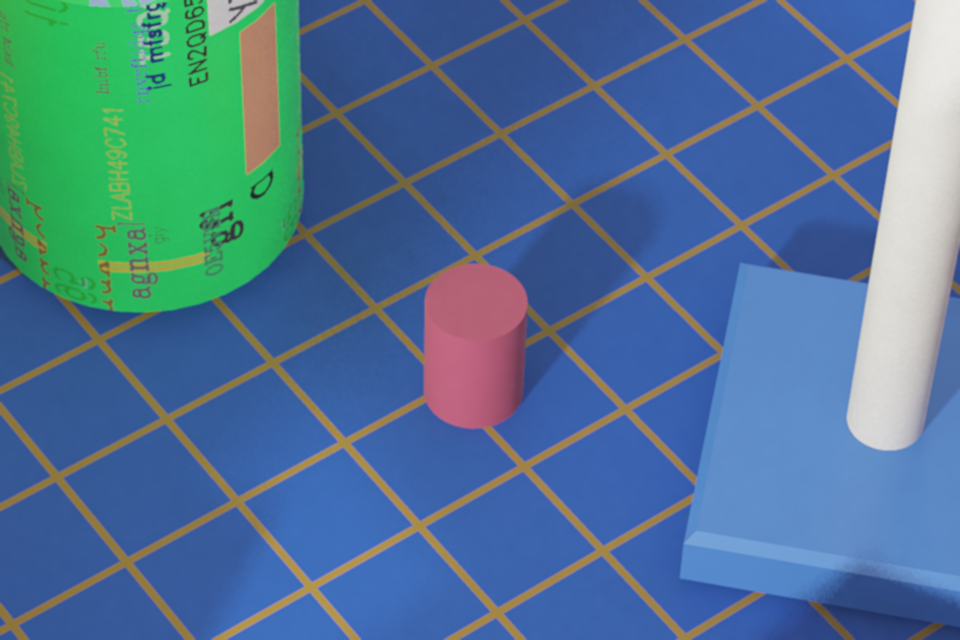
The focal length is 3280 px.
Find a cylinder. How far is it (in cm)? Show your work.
Pixel: (474, 345)
Endpoints: (473, 427), (476, 264)
Apparent size = sqrt((476 - 473)**2 + (427 - 264)**2) = 163 px
Physical size ~ 3.3 cm
Distance from the camera = focal length * physical size / apparent size = 3280 * 3.3 / 163 = 66.4 cm
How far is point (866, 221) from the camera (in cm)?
69.6
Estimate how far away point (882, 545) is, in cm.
62.0
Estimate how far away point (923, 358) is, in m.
0.616
